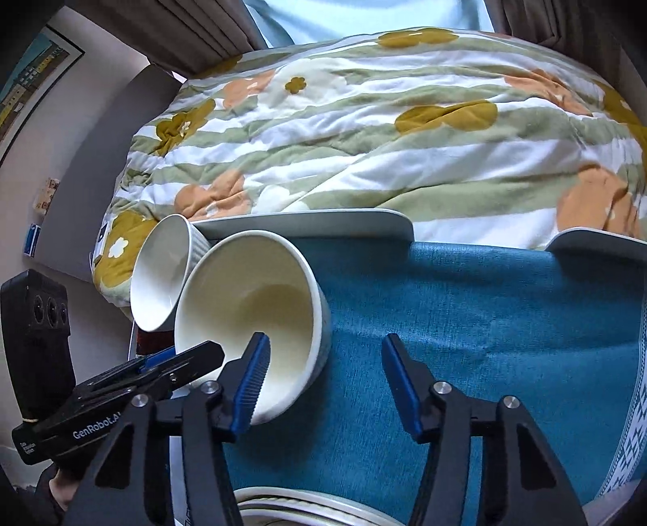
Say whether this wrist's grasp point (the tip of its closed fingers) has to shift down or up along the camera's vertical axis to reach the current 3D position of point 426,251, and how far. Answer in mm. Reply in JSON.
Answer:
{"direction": "up", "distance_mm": 53}

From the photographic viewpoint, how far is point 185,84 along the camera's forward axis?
2.521 feet

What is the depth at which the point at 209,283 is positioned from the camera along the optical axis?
0.165m

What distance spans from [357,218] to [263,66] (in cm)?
105.0

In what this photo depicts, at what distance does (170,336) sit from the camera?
0.768 feet

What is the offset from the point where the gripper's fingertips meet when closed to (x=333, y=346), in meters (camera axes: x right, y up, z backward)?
(0.005, -0.012, -0.038)

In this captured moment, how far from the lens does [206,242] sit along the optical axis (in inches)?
8.03

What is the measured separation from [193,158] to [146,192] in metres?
0.205

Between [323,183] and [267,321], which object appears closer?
[267,321]

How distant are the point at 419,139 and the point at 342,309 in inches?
13.22

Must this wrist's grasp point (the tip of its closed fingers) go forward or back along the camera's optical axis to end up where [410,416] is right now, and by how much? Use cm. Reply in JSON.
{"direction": "back", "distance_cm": 5.8}

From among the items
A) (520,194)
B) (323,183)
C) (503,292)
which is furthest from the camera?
(323,183)

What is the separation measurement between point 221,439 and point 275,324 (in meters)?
0.118

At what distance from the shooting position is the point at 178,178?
604mm

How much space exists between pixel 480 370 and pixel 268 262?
153 millimetres

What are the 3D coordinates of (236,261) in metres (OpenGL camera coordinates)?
(-0.059, 0.010, -0.162)

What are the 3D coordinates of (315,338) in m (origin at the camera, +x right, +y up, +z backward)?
(-0.004, -0.028, -0.112)

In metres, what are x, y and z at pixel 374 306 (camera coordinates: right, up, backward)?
(0.033, -0.020, -0.162)

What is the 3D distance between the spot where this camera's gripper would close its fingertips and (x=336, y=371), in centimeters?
4.3

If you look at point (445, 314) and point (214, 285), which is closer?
point (445, 314)

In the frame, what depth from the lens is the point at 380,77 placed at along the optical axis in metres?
0.476

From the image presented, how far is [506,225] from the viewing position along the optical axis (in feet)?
0.960

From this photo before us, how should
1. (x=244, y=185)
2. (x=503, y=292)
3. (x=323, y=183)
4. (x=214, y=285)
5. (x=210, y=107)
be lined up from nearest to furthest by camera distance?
(x=503, y=292) → (x=214, y=285) → (x=323, y=183) → (x=244, y=185) → (x=210, y=107)

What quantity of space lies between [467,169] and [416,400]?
0.381 meters

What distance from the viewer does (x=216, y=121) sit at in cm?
64.9

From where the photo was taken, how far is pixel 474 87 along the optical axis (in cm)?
35.8

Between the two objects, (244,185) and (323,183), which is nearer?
(323,183)
